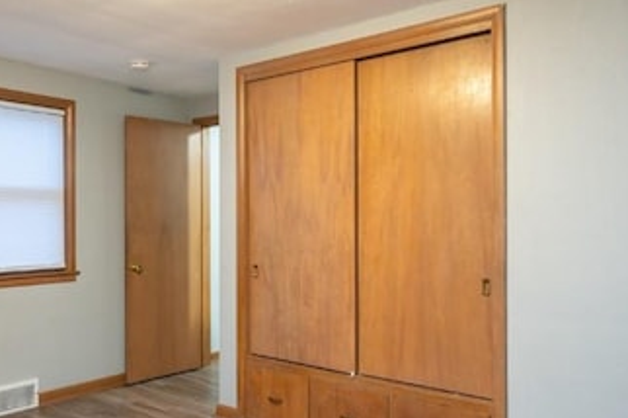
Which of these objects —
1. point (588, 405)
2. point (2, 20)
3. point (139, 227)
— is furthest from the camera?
point (139, 227)

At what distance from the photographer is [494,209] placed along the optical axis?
2.64 m

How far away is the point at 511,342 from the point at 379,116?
1285mm

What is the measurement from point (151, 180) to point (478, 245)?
276 cm

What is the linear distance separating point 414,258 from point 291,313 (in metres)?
0.86

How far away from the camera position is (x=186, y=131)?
480 centimetres

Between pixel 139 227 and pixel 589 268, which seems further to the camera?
pixel 139 227

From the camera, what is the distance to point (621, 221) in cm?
235

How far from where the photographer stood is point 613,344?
235 centimetres

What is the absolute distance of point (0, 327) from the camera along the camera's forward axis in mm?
3526

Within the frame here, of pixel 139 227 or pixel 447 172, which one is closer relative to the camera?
pixel 447 172

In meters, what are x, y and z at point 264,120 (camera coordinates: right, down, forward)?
(-0.31, -0.54, 3.47)

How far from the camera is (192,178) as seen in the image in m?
4.84

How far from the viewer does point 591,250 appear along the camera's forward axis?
7.91 feet

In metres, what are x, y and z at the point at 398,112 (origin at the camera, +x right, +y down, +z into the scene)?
(0.42, -0.49, 2.95)

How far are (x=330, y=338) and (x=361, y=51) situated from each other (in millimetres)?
1572

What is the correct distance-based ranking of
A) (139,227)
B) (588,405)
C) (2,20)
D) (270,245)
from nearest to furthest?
(588,405), (2,20), (270,245), (139,227)

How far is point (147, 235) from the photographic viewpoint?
14.6ft

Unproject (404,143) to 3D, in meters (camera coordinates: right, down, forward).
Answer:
(0.45, -0.33, 2.92)

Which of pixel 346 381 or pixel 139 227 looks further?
pixel 139 227

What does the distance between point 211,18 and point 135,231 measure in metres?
2.04

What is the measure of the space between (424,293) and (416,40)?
1257 millimetres

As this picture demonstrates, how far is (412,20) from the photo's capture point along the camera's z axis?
9.50 ft
